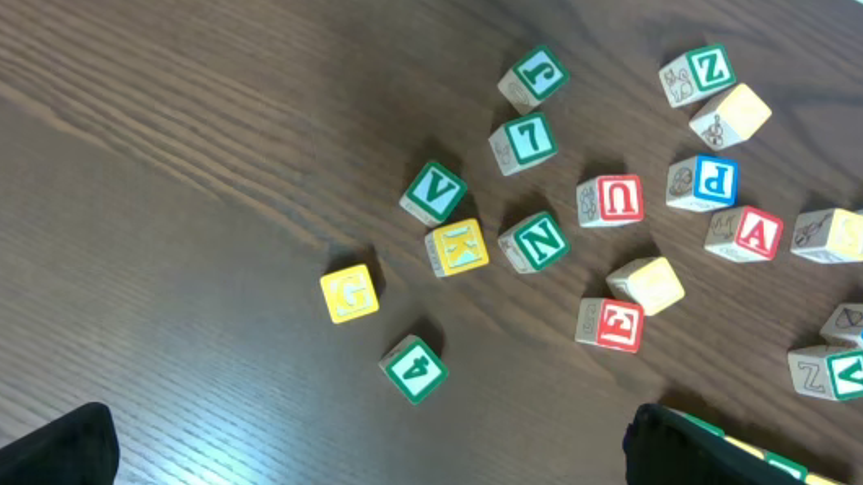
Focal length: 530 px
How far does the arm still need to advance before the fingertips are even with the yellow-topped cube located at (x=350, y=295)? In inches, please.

8.3

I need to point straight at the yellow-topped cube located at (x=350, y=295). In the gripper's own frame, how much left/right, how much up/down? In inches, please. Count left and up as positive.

[0.4, -3.8]

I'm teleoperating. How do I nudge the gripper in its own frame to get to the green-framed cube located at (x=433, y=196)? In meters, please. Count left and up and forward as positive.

[-0.043, -0.046, 0.246]

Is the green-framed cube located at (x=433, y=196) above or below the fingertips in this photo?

Above

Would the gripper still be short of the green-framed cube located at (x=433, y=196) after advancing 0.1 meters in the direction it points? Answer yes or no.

Yes

